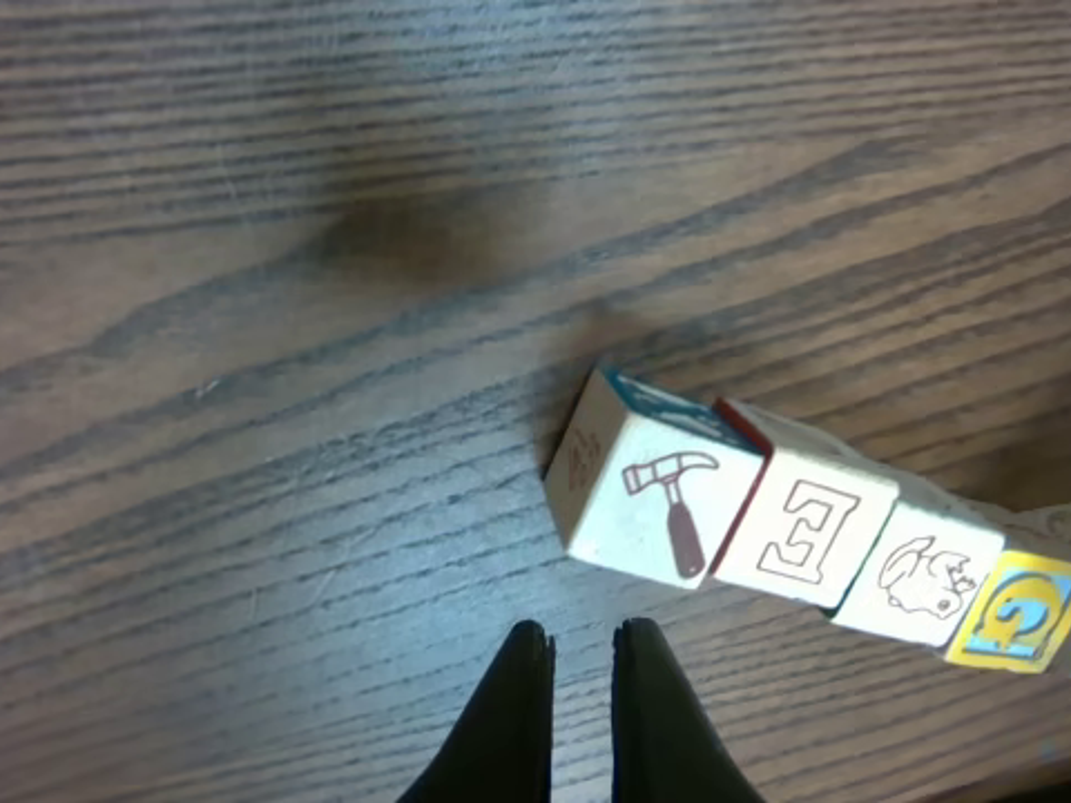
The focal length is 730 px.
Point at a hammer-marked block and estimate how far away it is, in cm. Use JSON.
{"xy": [650, 476], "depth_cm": 13.1}
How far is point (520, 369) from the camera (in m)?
0.15
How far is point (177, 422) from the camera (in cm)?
14.2
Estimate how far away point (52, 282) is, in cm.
12.9
